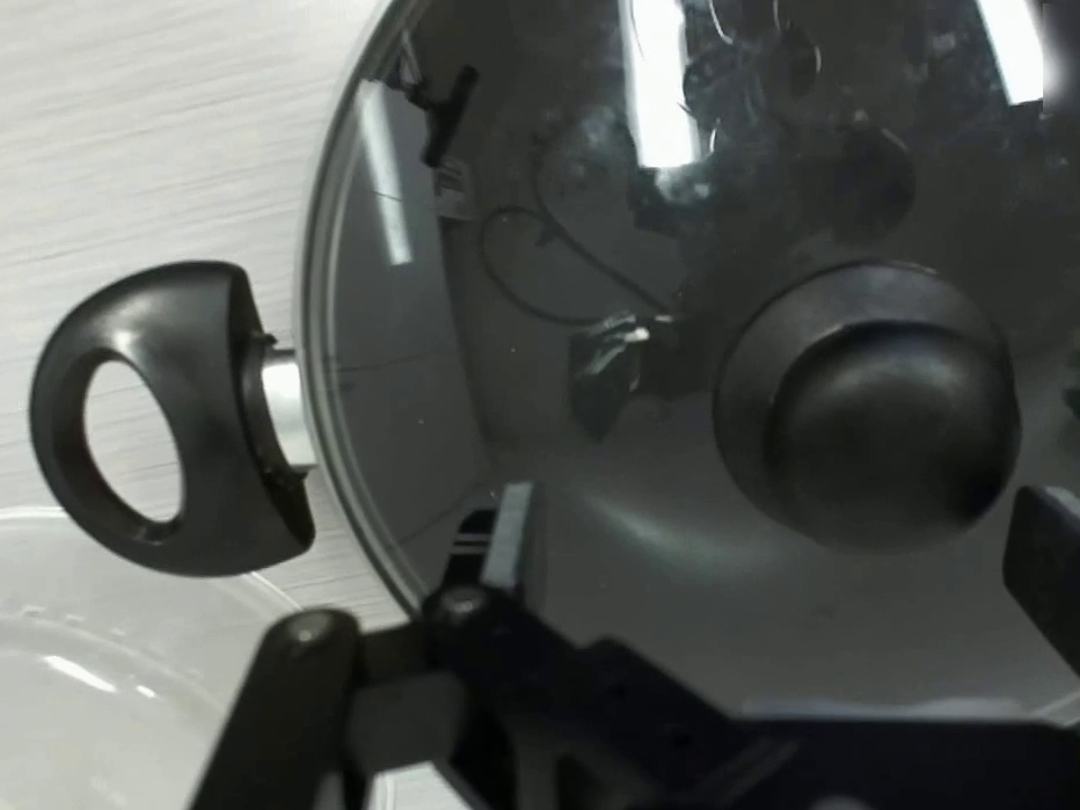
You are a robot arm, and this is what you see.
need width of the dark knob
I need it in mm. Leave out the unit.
55
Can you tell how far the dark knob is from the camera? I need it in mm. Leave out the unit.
149
